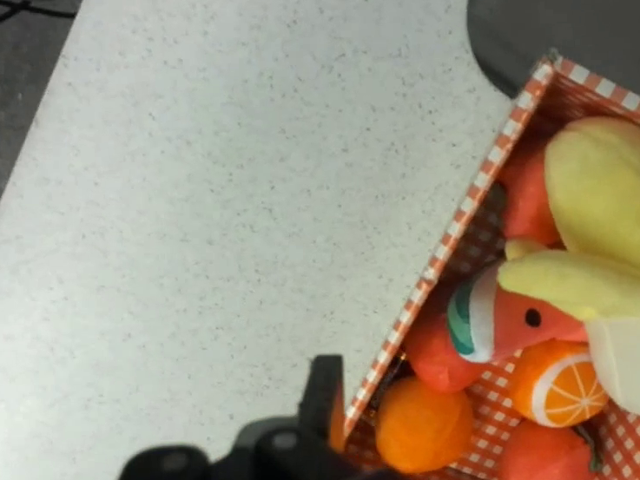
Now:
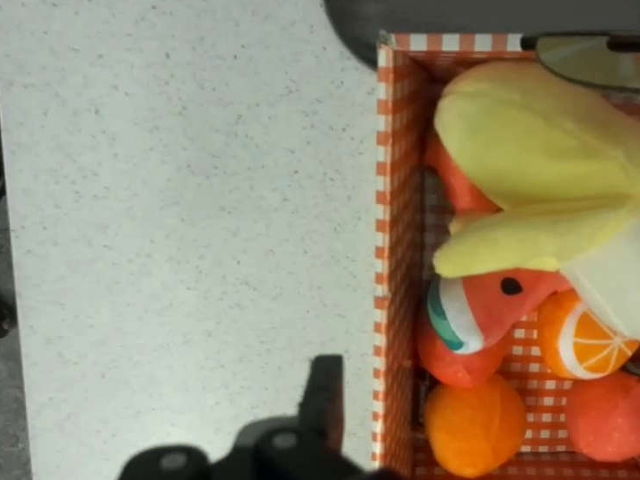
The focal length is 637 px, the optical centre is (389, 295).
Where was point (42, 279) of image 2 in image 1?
[67, 117]
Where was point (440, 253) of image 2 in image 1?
[511, 264]
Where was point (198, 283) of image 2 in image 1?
[221, 190]
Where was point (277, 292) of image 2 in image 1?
[292, 230]
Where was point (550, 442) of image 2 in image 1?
[476, 466]
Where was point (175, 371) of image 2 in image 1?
[156, 263]
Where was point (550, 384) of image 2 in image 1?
[498, 416]
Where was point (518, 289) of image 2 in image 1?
[537, 323]
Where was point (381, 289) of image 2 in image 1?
[431, 272]
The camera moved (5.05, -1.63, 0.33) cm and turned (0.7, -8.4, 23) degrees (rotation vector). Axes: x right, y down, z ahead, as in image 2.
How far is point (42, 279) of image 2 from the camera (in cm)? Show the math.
Match in image 1: (67, 117)
Lens distortion: small
Corrected for the turn = (67, 117) rotated by (-0.7, 8.4, -23) degrees = (137, 249)
Parallax in x = 137 - 42 = 95 px
Pixels from centre = 137 - 389 = -252 px
Depth = (focal length * move right - pixels from centre * move ahead) / parallax = (637 * 5.05 - (-252) * 0.33) / 95 = (3216.85 - (-83.16)) / 95 = 3300.01 / 95 = 34.7 cm
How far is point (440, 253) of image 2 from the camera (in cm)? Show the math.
Match in image 1: (511, 264)
Lens distortion: small
Corrected for the turn = (511, 264) rotated by (-0.7, 8.4, -23) degrees = (587, 205)
Parallax in x = 587 - 440 = 147 px
Pixels from centre = 587 - 389 = 198 px
Depth = (focal length * move right - pixels from centre * move ahead) / parallax = (637 * 5.05 - 198 * 0.33) / 147 = (3216.85 - 65.34) / 147 = 3151.51 / 147 = 21.4 cm
